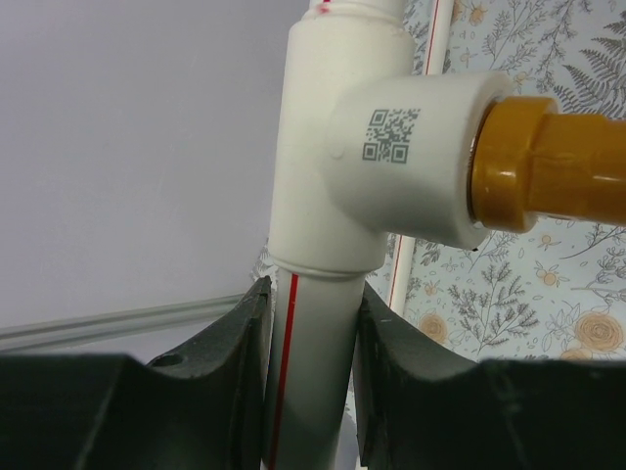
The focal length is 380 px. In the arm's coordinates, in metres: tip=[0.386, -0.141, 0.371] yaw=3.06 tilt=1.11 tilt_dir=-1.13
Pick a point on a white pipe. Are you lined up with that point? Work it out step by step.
White pipe: pixel (403, 264)
Spot straight below the gripper: (556, 259)
Gap right in the image: about -0.186 m
Gap up in the image: about -0.012 m
Image right, in the arm's axes = (cos(yaw), sin(yaw)) = (cos(3.06), sin(3.06)) = (-0.997, 0.082)
Image up, in the arm's axes = (-sin(yaw), cos(yaw)) = (-0.082, -0.997)
Move = gap right * image right + gap up * image up = -0.186 * (-0.997, 0.082) + (-0.012) * (-0.082, -0.997) = (0.186, -0.003) m
New position = tip + move = (0.386, -0.141) + (0.186, -0.003) = (0.572, -0.144) m
Length of the move = sqrt(0.186^2 + (-0.003)^2) = 0.186 m
Lined up (within 0.02 m)? 0.186 >= 0.02, so no
